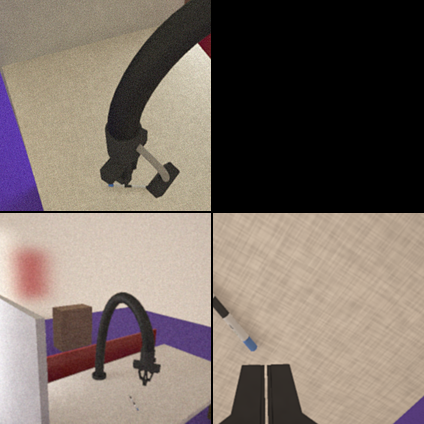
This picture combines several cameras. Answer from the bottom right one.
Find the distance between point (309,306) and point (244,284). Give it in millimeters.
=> approx. 55 millimeters
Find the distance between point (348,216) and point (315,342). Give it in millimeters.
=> approx. 104 millimeters
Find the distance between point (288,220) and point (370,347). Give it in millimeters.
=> approx. 128 millimeters
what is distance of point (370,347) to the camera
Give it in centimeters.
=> approx. 25 centimeters
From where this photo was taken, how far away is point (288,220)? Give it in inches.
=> approx. 7 inches
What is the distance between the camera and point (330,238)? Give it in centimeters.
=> approx. 20 centimeters
